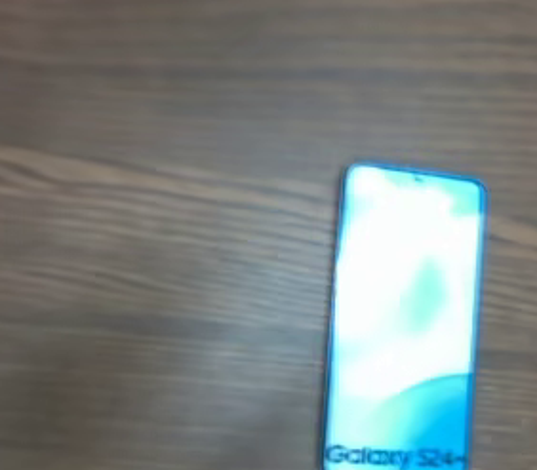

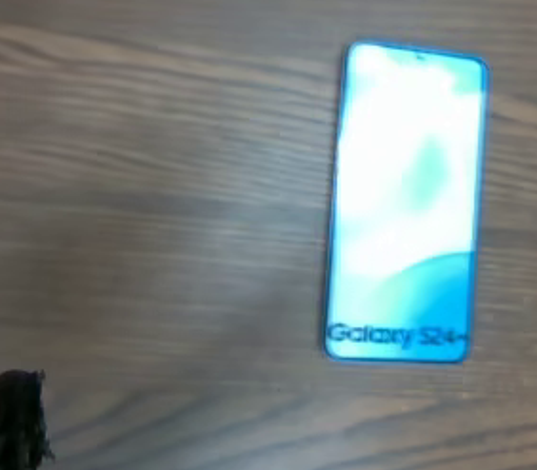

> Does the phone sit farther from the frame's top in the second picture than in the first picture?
No
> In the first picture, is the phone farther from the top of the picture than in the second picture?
Yes
